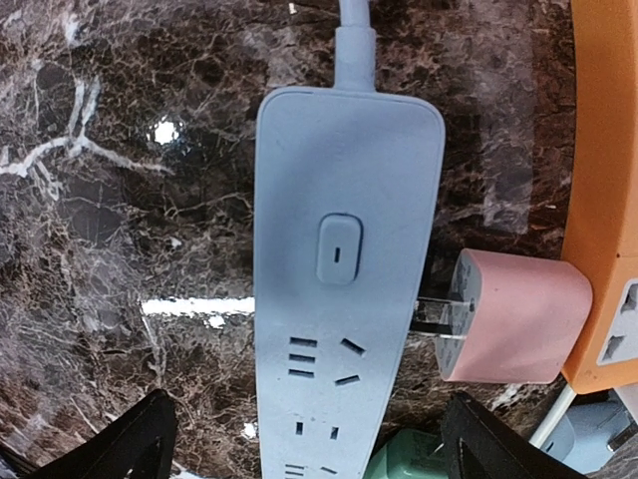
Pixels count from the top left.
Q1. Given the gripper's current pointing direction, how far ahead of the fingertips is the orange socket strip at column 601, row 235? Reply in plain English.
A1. Roughly 0.008 metres.

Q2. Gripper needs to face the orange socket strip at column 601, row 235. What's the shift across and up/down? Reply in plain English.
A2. That's 0.088 metres to the right and 0.055 metres up.

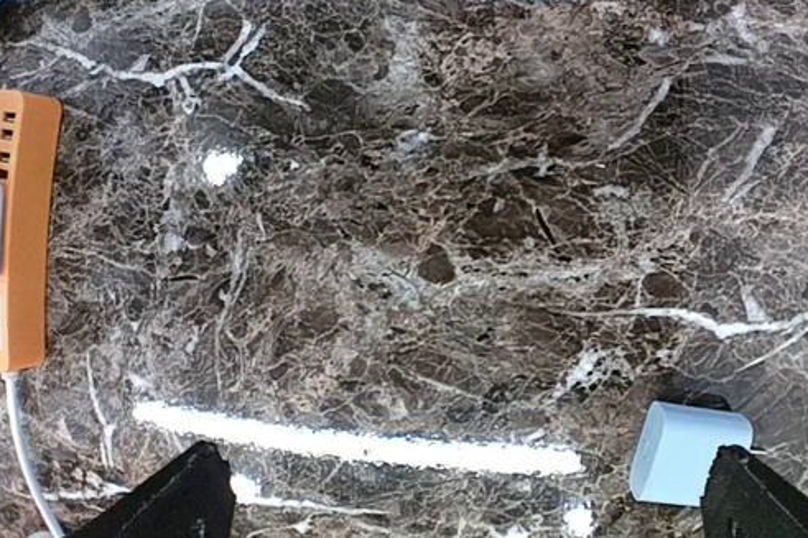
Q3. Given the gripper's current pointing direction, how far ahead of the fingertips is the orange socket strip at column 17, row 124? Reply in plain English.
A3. Roughly 0.163 metres.

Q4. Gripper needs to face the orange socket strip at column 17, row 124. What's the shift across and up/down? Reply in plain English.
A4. That's 0.240 metres to the left and 0.023 metres up.

